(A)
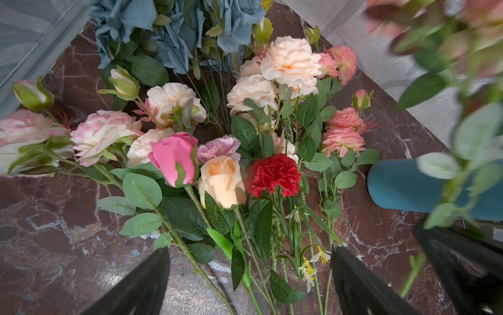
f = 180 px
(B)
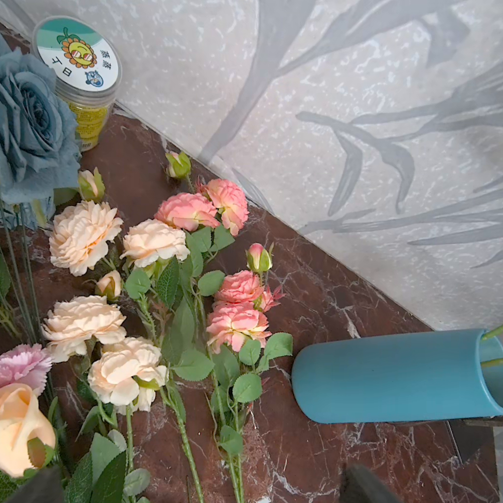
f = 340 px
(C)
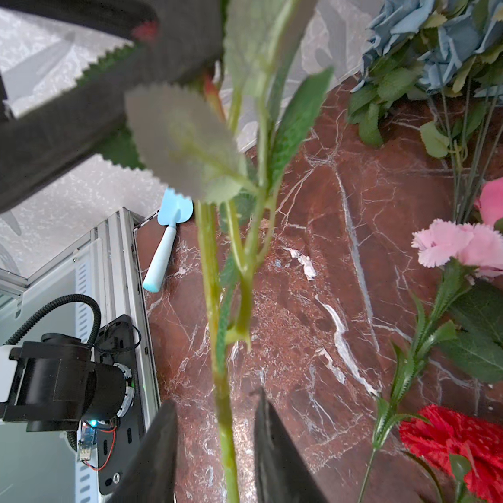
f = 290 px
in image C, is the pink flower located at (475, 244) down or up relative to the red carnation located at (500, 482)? Up.
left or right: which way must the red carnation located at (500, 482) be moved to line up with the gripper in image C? Left.
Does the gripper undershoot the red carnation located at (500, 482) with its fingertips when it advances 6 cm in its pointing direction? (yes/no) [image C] No.
